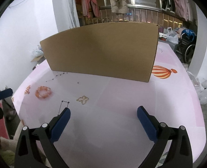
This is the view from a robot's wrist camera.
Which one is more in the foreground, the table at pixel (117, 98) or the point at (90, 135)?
the point at (90, 135)
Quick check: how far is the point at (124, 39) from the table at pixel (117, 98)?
about 10.1 centimetres
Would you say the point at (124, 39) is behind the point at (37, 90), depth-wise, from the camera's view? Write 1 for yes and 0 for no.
0
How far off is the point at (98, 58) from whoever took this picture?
about 15.9 centimetres
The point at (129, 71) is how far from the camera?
about 15.7 centimetres
